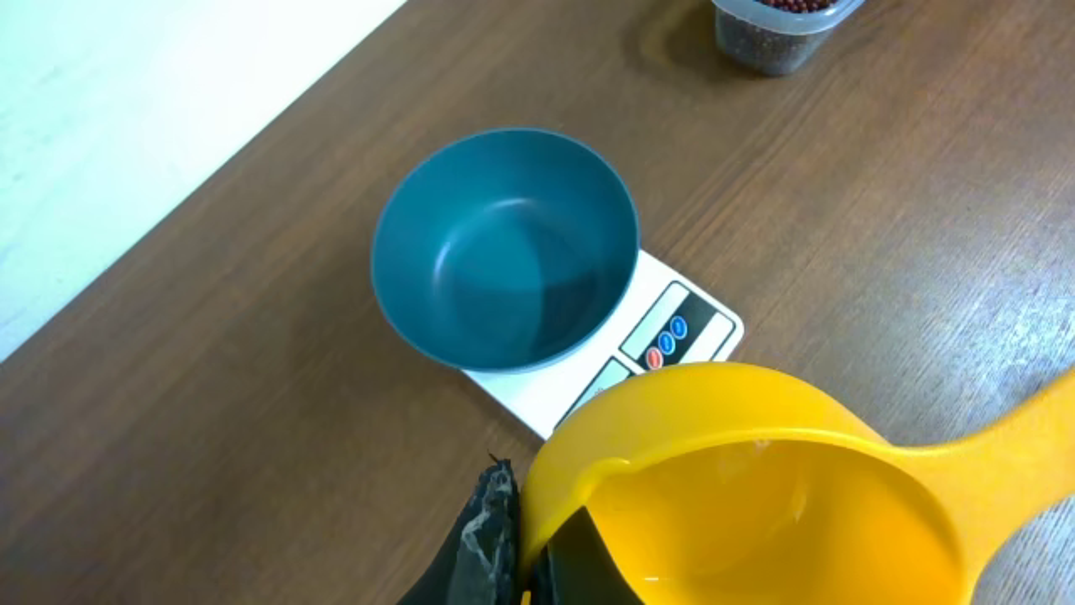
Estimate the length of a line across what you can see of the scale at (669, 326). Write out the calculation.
Real span ≈ 15.8 cm
Edge pixels: (520, 418), (702, 291)
Apparent span = √((702 - 520)² + (418 - 291)²) = 222 px
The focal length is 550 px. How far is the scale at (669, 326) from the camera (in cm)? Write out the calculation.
Distance from the camera = focal length · real span / apparent span = 550 · 15.8 / 222 = 39.1 cm
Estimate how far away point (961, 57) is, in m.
0.464
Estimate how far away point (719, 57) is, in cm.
50.0
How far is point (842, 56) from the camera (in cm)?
48.2
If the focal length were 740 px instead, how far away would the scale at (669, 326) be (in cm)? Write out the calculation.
Distance from the camera = focal length · real span / apparent span = 740 · 15.8 / 222 = 52.7 cm
